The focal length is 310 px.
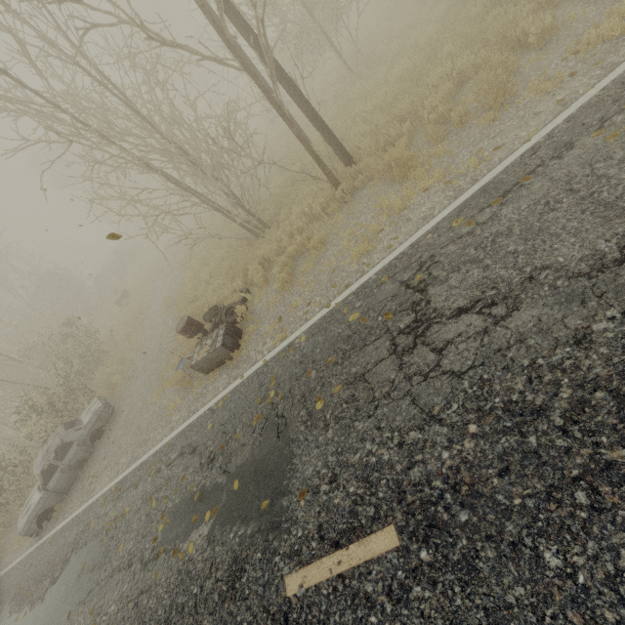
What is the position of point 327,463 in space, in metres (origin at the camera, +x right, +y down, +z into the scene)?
(0.19, 1.91, 3.96)

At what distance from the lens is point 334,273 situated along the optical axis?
21.6ft

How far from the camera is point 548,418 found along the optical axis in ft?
8.86

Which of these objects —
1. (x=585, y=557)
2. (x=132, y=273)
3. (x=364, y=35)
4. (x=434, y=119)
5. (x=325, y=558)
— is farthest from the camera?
(x=132, y=273)

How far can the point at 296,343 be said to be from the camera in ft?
19.4

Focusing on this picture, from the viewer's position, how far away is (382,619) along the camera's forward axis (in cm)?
275

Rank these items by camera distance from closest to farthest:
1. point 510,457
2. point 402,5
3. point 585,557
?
1. point 585,557
2. point 510,457
3. point 402,5

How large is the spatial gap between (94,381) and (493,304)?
1740 cm

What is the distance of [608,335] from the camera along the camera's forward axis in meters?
2.72

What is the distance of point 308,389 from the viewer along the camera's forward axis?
496cm

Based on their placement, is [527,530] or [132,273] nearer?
[527,530]

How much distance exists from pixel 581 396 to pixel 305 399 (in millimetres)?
3330

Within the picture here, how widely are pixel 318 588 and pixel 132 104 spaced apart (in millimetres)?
10318

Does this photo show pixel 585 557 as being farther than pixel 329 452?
No

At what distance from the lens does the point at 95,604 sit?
5691 mm

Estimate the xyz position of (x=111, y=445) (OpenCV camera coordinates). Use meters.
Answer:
(-6.41, 4.26, 9.98)

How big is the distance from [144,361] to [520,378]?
13.5 m

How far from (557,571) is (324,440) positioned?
8.25 feet

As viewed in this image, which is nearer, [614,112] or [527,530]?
[527,530]

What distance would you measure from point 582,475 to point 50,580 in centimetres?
1102

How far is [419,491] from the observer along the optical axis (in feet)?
10.1

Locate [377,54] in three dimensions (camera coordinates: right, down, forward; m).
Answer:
(2.59, -10.29, 12.45)

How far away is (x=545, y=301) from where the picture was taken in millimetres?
3227
